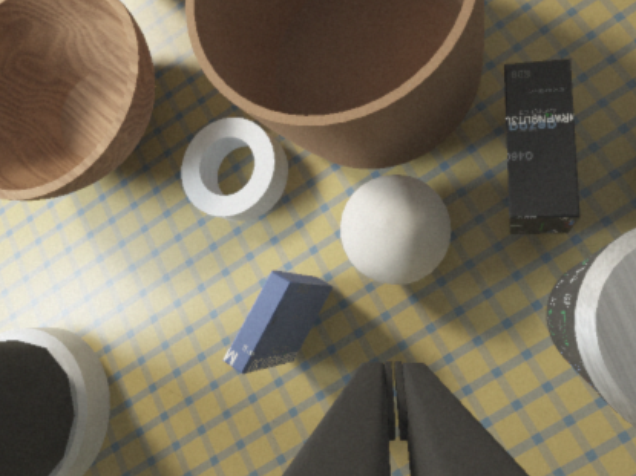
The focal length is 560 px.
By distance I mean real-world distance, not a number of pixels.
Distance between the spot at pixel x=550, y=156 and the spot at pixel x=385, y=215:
7.1 cm
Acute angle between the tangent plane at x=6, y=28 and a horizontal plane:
73 degrees
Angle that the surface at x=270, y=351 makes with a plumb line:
0 degrees
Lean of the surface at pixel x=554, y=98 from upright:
90 degrees
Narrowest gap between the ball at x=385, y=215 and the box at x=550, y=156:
2.6 cm
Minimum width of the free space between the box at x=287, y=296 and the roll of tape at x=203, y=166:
4.5 cm
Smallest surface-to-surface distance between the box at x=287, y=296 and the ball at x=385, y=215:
2.0 cm
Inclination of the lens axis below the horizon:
70 degrees
